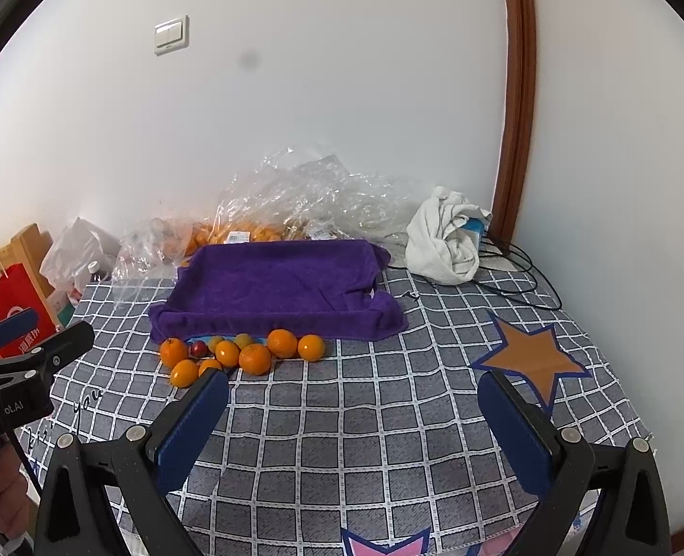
What is the depth value of the spot at pixel (x=394, y=427), in mm? Tell me briefly. Roughly 276 mm from the viewpoint.
How far do you reckon the spot at pixel (x=394, y=427) is from the spot at pixel (x=112, y=381), in mm? Tell me briefly. Approximately 388 mm.
distance camera the spot at pixel (x=220, y=133)
I need it in mm. Tell me briefly. Maybe 561 mm.
What's the range from the camera to the spot at pixel (x=112, y=381), in mm? Tell me briefly. The depth is 306 mm.
Find the real distance, not the image one, between the spot at pixel (x=472, y=323) and the spot at pixel (x=251, y=330). I need it in mm. Tell me briefly. Roughly 319 mm.
